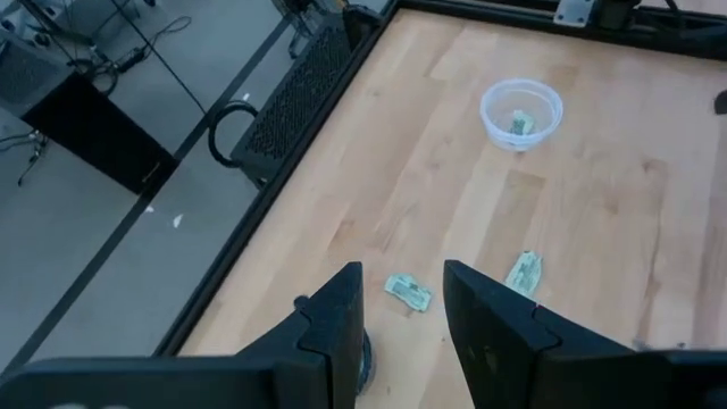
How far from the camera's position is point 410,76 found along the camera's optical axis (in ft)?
2.069

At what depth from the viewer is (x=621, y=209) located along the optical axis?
18.48 inches

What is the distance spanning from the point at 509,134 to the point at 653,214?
0.204 meters

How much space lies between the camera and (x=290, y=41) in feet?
6.742

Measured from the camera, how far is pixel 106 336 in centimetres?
138.7

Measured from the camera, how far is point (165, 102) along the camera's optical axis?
1984 millimetres

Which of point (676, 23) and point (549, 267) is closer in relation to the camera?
point (549, 267)

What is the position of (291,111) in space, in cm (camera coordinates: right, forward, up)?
(-20.6, 100.9, 26.4)

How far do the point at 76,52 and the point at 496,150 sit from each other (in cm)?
274.5

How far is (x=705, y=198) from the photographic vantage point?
0.459 metres

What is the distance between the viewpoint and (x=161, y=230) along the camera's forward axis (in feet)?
5.139

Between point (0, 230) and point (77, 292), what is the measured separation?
62.5cm

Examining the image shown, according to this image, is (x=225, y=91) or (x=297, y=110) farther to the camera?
(x=225, y=91)

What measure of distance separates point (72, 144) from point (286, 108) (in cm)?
93.9

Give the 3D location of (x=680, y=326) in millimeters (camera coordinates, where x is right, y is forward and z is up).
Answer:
(345, 399, -130)

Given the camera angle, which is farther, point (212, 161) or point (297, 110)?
point (212, 161)

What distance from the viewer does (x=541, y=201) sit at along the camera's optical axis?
49.2 cm
